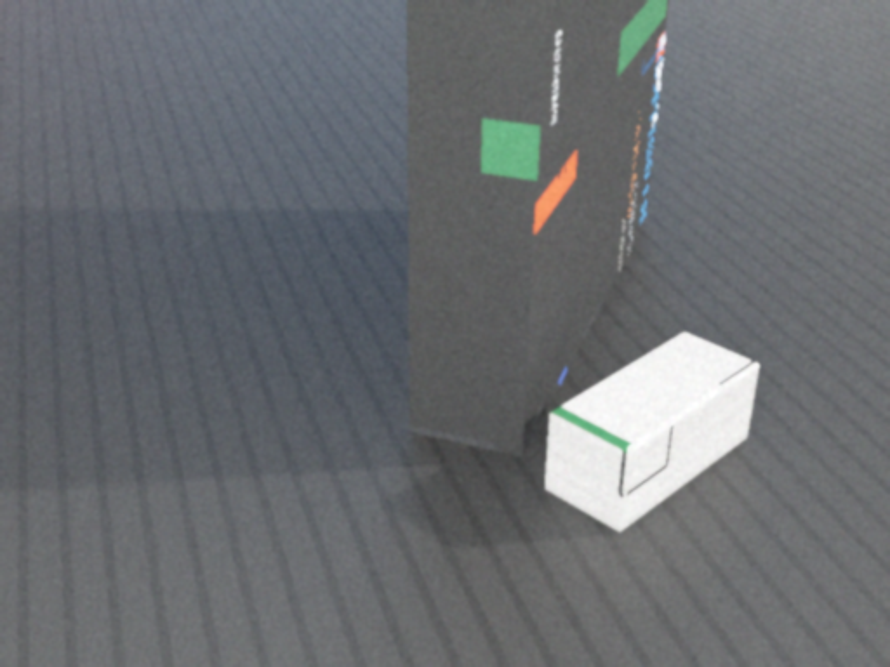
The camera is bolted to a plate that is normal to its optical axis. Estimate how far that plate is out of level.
60°
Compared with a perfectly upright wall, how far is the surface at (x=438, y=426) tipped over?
0°
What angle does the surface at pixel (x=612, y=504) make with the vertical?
0°
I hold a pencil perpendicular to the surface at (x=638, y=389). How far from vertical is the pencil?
0°
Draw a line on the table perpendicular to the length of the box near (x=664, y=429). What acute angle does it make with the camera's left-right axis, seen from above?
45°
